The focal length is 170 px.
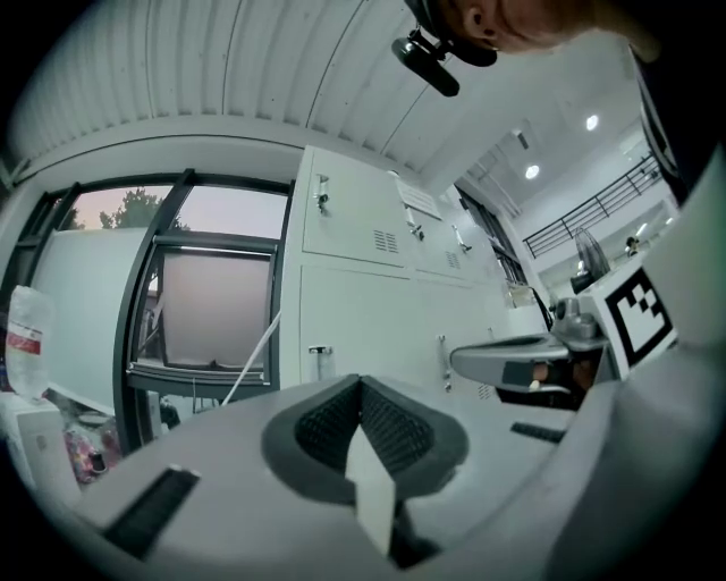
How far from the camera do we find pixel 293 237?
1.042ft

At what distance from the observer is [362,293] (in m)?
0.341

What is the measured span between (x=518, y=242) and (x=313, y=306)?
20.123 feet

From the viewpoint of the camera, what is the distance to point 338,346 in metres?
0.281

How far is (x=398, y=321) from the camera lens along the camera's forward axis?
35.5 cm

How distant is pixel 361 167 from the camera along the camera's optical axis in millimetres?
531

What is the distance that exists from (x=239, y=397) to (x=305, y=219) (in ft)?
2.698

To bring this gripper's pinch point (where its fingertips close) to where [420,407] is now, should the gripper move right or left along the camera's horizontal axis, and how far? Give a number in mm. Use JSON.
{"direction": "right", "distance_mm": 17}

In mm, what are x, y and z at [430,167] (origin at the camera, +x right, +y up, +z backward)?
(695, 1254, -1445)

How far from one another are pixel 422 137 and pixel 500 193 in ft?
15.612

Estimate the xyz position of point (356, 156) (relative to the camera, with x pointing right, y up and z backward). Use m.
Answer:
(-0.043, 1.159, -1.245)

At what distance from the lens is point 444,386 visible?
1.132 feet

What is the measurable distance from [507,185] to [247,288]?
6.410 metres

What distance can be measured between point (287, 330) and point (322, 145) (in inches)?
59.77

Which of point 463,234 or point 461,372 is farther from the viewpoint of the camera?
point 463,234

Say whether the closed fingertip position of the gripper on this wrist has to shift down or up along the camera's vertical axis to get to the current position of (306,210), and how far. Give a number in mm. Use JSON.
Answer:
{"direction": "up", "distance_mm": 236}

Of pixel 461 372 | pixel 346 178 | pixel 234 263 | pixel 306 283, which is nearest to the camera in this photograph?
pixel 461 372

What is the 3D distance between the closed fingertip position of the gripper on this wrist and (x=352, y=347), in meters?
0.189

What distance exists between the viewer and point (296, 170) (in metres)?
1.178

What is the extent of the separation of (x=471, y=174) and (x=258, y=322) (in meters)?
5.537

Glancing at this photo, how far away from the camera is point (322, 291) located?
305 mm

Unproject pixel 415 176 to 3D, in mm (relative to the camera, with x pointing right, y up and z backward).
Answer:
(566, 1205, -1559)

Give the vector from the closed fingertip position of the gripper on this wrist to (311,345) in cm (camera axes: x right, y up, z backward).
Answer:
(-8.9, -3.5, -15.2)

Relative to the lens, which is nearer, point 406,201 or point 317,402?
point 317,402

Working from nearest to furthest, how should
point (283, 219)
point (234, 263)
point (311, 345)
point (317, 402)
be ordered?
point (317, 402) → point (311, 345) → point (234, 263) → point (283, 219)

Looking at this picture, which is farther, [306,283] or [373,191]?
[373,191]

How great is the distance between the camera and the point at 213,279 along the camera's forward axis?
85.5 centimetres
